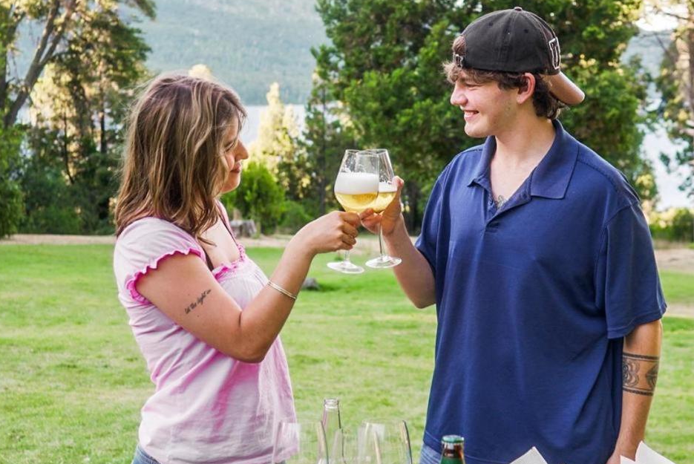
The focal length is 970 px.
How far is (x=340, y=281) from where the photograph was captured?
60.0ft

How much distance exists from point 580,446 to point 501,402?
0.23m

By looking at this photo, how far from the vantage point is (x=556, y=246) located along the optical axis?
2.55 m

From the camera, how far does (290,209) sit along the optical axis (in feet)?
95.1

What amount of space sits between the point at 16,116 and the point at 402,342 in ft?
70.9

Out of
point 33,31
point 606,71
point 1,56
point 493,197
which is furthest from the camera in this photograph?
point 33,31

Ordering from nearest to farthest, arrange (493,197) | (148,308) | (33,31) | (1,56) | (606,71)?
(148,308), (493,197), (606,71), (1,56), (33,31)

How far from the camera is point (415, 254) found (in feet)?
9.36

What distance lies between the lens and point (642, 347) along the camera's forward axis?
2.54 m

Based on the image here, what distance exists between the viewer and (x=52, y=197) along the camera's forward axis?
27.7 metres

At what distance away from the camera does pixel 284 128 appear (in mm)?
32809

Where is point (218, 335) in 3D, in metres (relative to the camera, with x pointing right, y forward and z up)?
(-0.28, 2.15, -0.23)

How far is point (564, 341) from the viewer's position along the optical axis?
2559 mm

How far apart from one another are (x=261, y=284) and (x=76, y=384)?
775 cm

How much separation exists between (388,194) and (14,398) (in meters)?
7.56

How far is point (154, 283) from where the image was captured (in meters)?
2.17

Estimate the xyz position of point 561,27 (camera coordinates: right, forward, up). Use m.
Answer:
(4.16, 18.63, 3.97)

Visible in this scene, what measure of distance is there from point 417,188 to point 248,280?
29.7 meters

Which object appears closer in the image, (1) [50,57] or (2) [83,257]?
(2) [83,257]

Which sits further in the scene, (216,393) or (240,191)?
(240,191)

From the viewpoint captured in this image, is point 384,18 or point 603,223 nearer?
point 603,223

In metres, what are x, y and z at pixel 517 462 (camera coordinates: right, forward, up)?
(0.39, 2.20, -0.53)

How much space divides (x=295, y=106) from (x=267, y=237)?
41.4 feet
